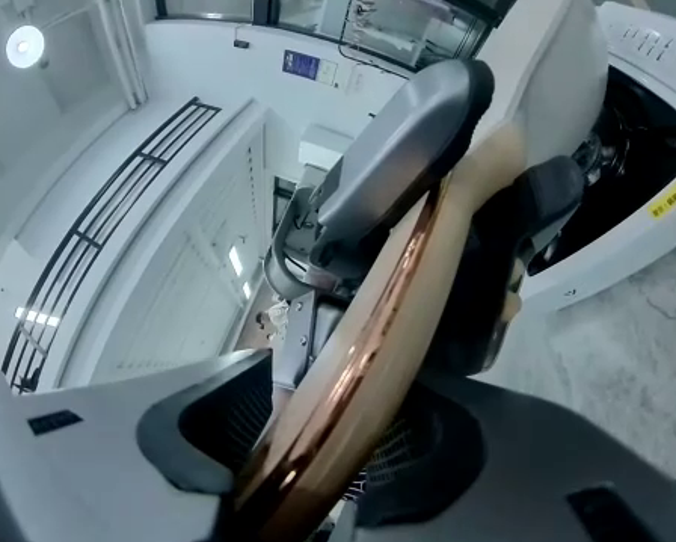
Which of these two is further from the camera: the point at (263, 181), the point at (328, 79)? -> The point at (263, 181)
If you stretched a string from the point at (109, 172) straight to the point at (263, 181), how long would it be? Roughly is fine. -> 2.5 m
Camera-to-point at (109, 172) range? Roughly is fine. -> 1.8 m
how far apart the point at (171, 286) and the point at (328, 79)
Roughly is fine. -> 3.2 m
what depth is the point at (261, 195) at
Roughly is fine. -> 4.1 m
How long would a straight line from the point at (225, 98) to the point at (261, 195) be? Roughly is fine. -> 2.0 m
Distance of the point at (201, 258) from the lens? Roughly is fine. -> 3.0 m
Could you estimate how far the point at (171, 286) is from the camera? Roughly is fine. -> 2.5 m
